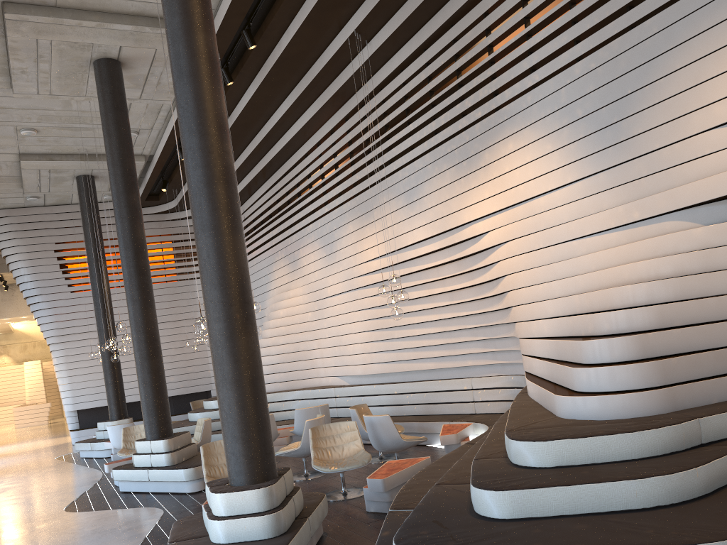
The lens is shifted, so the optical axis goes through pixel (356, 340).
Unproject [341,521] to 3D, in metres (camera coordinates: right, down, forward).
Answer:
(-0.14, 1.71, 5.92)

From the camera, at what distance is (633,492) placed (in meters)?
3.32

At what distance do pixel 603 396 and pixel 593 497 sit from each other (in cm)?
99

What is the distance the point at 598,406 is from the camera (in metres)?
4.17

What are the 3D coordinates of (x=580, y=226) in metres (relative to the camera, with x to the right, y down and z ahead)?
(2.13, -1.08, 5.93)

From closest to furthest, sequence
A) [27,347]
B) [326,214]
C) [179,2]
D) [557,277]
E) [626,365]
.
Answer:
1. [626,365]
2. [179,2]
3. [557,277]
4. [326,214]
5. [27,347]

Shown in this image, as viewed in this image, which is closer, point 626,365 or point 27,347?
point 626,365

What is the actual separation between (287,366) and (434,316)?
409 cm

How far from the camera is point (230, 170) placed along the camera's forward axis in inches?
188

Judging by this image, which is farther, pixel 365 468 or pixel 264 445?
pixel 365 468

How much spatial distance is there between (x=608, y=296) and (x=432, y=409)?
15.9 feet

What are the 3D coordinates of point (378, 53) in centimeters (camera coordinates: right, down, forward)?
(29, -381, 832)

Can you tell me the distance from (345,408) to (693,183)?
7.04 m

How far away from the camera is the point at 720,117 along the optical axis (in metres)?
4.67

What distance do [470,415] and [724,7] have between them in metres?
5.80

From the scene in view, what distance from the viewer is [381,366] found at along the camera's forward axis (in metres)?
10.2

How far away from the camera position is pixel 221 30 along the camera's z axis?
822 centimetres

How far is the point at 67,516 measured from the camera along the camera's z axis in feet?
25.5

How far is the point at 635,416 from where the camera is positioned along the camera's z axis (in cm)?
407

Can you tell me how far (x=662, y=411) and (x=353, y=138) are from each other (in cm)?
725

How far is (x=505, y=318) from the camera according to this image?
7700 millimetres

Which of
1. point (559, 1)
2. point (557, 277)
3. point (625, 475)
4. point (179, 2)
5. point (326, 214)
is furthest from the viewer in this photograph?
point (326, 214)
